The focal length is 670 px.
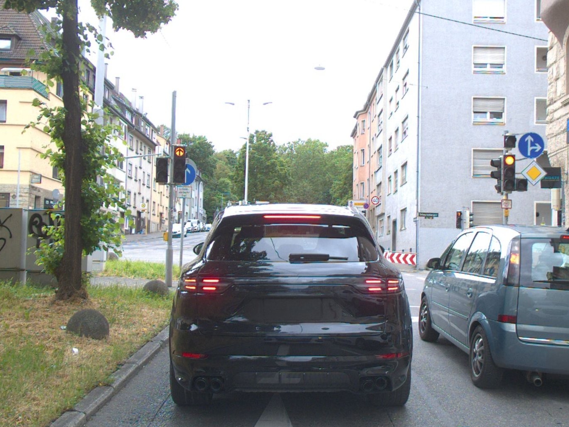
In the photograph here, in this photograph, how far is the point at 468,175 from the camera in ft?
118

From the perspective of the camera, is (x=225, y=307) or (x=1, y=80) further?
(x=1, y=80)

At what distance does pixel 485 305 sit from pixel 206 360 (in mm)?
3073

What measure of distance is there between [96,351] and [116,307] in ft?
8.81

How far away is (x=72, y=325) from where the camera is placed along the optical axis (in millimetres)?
8517

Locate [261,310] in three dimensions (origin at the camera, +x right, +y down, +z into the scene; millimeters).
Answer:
(-157, 638, 4628)

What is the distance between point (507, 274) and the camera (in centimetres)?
643

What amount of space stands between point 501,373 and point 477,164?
1229 inches

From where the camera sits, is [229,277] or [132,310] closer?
[229,277]

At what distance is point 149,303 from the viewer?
36.3 ft

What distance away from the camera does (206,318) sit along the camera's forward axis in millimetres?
4814

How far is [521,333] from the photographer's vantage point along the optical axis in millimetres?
6135

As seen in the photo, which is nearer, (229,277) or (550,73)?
(229,277)

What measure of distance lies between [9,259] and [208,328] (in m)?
8.63

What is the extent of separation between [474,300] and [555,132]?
11870 mm

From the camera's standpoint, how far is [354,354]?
15.7 feet

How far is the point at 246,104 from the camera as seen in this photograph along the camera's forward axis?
46911 mm

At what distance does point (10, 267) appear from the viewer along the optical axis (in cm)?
1237

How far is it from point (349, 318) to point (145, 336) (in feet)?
13.4

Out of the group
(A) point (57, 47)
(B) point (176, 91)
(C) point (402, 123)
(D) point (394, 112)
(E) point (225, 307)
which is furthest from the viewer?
(D) point (394, 112)

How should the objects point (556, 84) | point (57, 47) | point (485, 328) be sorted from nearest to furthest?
point (485, 328), point (57, 47), point (556, 84)

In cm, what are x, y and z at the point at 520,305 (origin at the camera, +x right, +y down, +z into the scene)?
(220, 81, 620)

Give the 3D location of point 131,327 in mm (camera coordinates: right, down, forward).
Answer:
(-2024, 1430, 8910)
